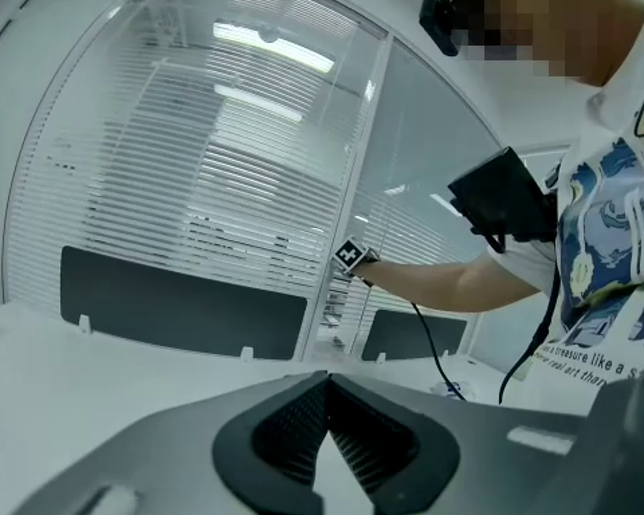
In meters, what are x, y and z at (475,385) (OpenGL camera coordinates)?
(0.717, -0.585, -0.692)

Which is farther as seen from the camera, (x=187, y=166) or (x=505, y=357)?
(x=505, y=357)

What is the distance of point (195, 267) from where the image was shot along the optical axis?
53.5cm

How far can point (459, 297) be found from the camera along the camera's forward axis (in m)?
0.333

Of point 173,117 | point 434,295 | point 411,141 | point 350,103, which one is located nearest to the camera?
point 434,295

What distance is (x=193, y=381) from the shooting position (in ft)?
1.347

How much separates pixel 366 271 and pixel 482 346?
49.54 inches

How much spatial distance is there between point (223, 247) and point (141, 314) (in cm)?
31.6

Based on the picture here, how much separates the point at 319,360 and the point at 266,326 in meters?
0.261

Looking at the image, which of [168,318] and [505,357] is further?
[505,357]

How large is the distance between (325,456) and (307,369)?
1.080ft

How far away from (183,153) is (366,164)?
62.2 centimetres

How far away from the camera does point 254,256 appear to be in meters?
0.604

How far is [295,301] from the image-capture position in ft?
2.078

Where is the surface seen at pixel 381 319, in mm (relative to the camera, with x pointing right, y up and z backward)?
(243, -252, -775)

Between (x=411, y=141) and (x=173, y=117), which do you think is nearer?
(x=173, y=117)

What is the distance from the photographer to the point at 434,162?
0.864m

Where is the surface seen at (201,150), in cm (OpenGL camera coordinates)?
(-35.2, 32.0, -51.8)

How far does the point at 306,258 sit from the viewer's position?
0.671 metres

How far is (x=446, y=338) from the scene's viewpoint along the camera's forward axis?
0.973 m

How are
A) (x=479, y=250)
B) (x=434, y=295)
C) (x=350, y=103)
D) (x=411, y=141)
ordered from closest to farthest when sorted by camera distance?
(x=434, y=295), (x=350, y=103), (x=411, y=141), (x=479, y=250)

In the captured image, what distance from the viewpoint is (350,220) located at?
0.724 metres

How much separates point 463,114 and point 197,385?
1.758 meters
